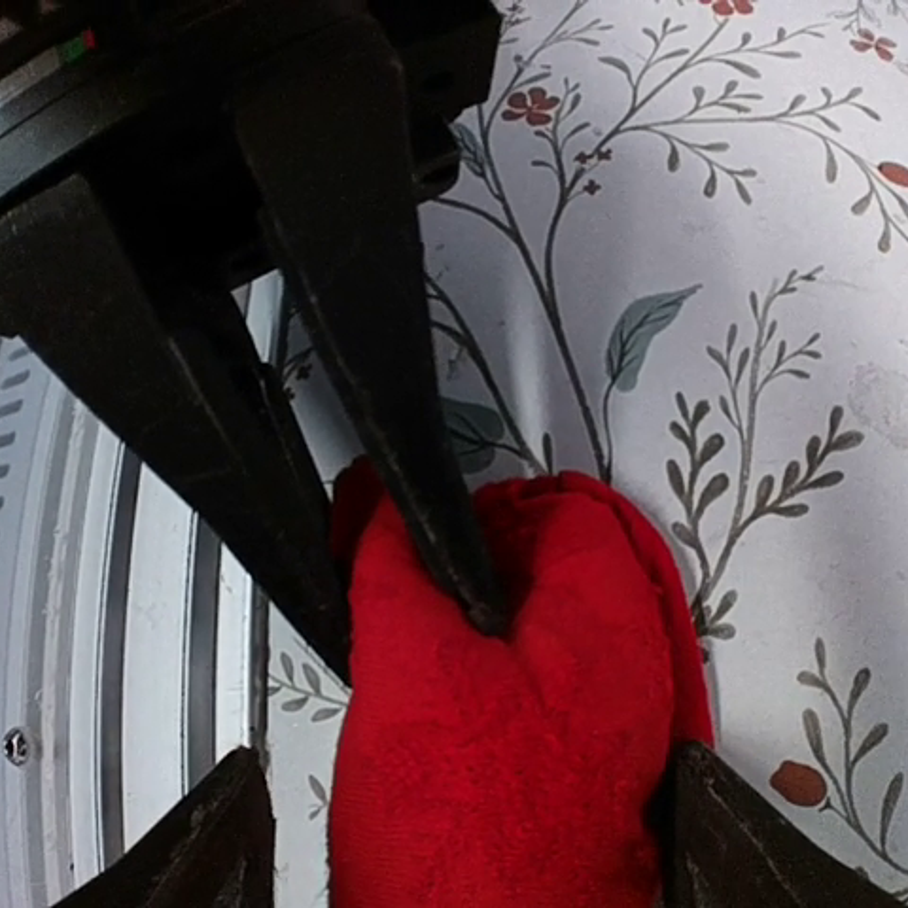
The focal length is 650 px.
- Estimate the distance from the camera to the red knit near 502,761. Measure in cm. A rough figure will do. Return JSON.
- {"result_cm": 7}
